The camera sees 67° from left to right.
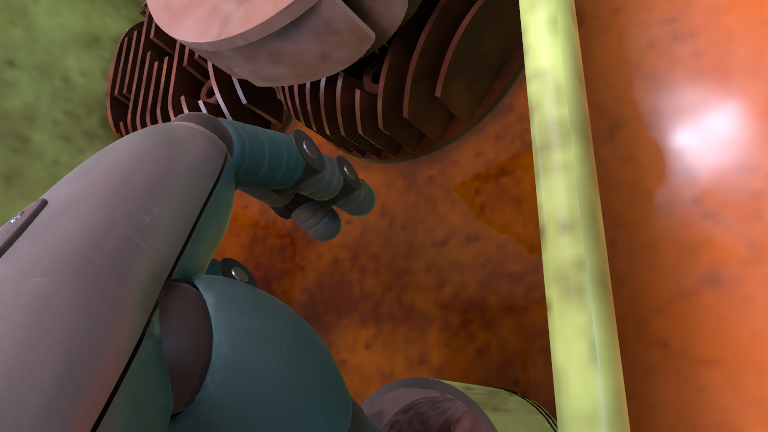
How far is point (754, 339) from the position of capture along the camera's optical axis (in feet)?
0.593

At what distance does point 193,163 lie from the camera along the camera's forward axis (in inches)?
4.61

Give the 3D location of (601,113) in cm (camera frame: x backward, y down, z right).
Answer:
(-23.0, -4.0, 8.6)

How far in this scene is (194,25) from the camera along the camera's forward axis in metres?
0.201

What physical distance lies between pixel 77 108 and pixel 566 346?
0.339 meters

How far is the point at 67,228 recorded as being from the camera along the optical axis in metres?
0.092

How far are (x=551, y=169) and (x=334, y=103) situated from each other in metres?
0.155

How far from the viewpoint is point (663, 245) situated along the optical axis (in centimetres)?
20.3

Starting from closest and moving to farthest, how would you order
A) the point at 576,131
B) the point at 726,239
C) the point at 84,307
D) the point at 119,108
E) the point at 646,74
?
1. the point at 84,307
2. the point at 576,131
3. the point at 726,239
4. the point at 646,74
5. the point at 119,108

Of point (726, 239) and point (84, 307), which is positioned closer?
point (84, 307)

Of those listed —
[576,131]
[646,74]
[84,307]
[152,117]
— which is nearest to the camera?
[84,307]

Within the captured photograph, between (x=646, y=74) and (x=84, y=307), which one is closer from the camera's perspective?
(x=84, y=307)

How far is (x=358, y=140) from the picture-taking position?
25.3 cm

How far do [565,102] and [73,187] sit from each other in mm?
91

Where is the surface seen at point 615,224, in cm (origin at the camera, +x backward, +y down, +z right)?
(-21.4, 0.3, 8.5)

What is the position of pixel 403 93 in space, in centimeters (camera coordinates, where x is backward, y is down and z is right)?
(-23.5, -5.0, 0.8)

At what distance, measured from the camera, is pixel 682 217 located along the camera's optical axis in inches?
7.97

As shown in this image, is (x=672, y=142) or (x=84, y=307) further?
(x=672, y=142)

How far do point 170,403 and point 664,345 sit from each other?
0.165 m

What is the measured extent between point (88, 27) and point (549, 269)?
36.0 centimetres

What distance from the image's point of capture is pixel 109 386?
77mm

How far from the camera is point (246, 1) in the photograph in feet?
0.617

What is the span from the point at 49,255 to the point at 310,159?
9.9 cm
